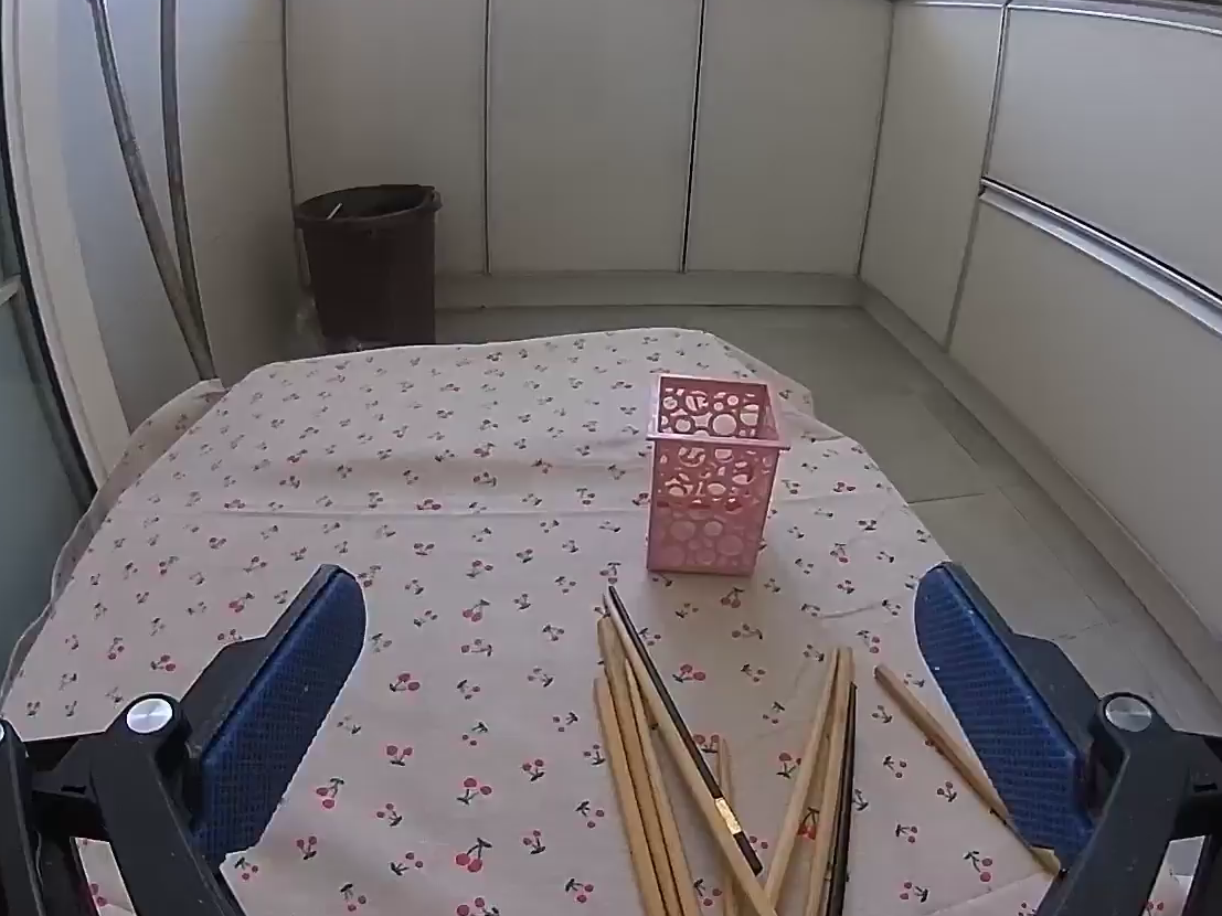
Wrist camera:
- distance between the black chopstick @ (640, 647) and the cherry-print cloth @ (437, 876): 16.9 centimetres
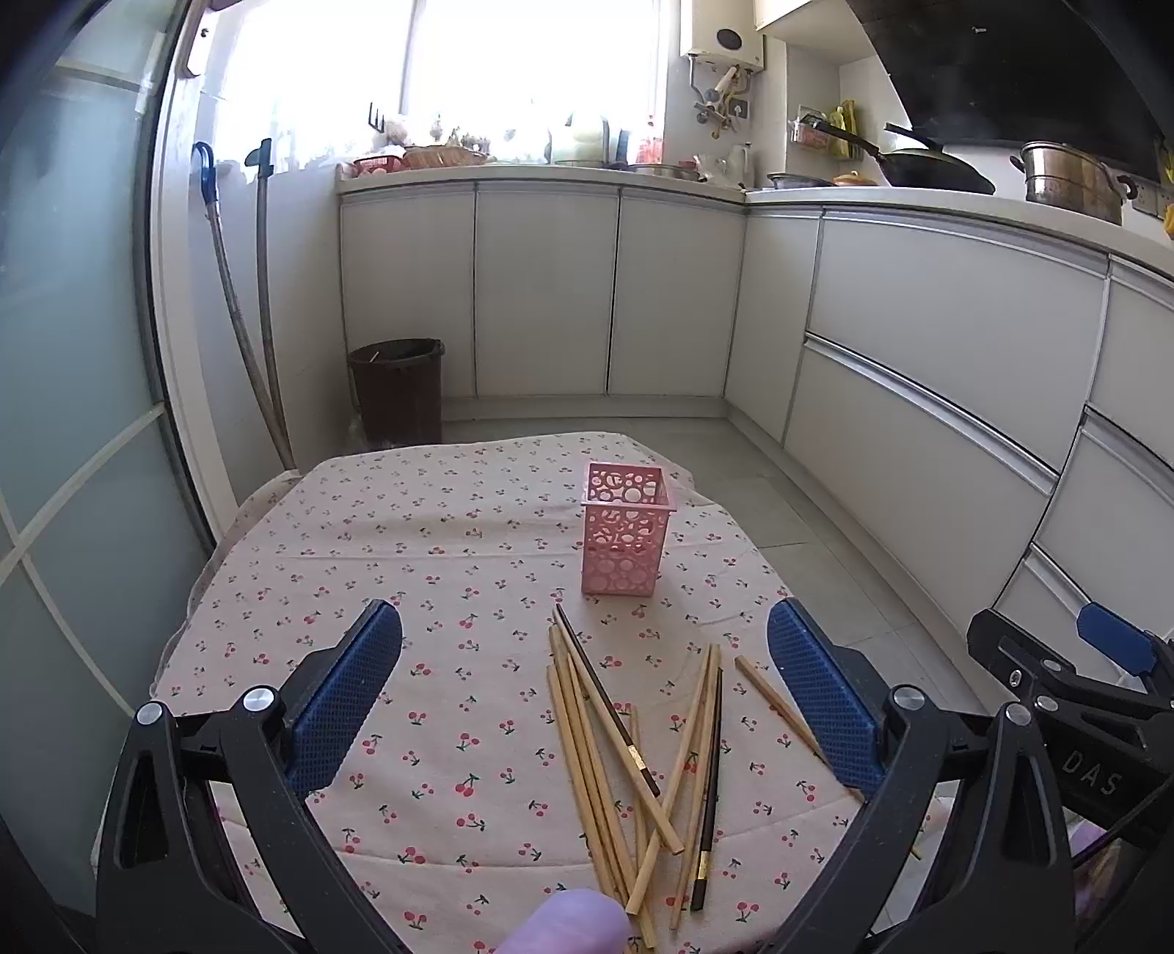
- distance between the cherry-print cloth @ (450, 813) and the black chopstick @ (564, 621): 19.4 centimetres
